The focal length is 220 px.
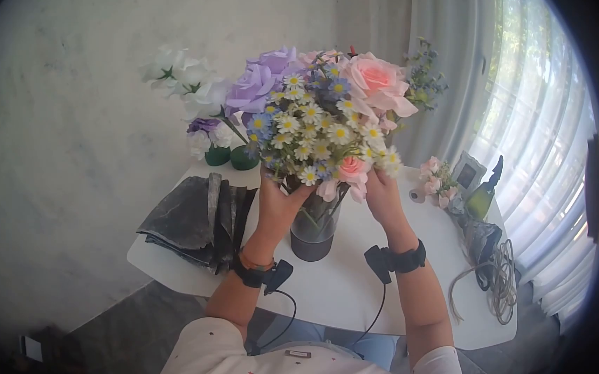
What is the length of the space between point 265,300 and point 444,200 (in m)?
0.551

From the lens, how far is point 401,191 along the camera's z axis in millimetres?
607

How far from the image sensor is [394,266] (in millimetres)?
303

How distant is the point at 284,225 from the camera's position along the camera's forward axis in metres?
0.309

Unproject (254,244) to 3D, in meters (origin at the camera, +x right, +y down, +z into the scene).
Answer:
(-0.068, 0.088, 0.317)

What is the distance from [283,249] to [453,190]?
0.515m

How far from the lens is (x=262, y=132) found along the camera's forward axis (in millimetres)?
212

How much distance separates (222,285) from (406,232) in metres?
0.313

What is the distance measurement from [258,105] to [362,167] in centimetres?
15.0

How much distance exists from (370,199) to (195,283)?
1.335ft

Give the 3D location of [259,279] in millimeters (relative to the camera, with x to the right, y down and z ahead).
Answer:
(-63, 152, 326)

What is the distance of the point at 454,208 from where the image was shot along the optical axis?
1.646ft

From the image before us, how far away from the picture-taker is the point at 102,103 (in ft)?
1.670

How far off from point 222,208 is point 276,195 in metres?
0.271

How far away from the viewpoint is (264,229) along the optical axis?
1.019 feet

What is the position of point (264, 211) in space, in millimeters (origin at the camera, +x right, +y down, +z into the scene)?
(-51, 36, 309)

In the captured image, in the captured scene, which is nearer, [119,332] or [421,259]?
[421,259]

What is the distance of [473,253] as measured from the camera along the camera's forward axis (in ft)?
1.367

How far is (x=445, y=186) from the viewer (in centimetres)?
56.8
